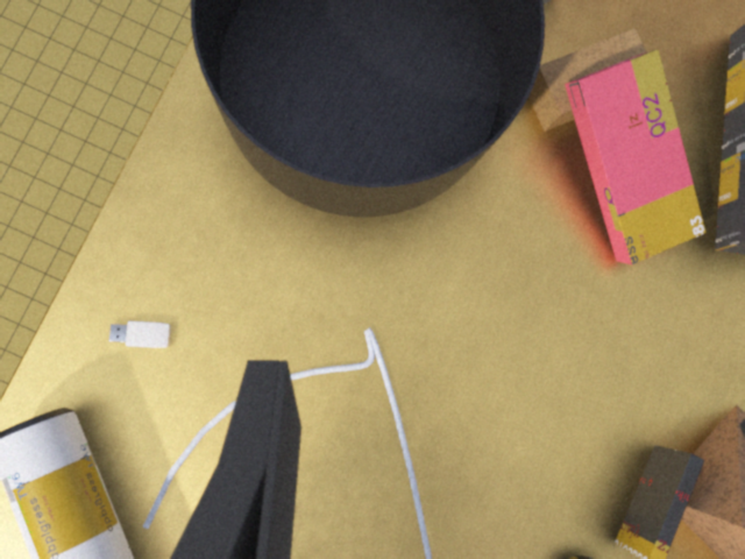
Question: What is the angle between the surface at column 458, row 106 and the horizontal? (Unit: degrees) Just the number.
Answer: 0

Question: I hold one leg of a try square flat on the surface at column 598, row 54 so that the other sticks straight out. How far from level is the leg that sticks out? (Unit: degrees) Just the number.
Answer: 90

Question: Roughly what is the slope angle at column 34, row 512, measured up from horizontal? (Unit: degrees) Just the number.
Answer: 15

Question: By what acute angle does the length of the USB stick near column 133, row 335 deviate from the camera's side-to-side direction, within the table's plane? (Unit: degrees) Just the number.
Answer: 3

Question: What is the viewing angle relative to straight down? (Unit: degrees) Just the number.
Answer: 9

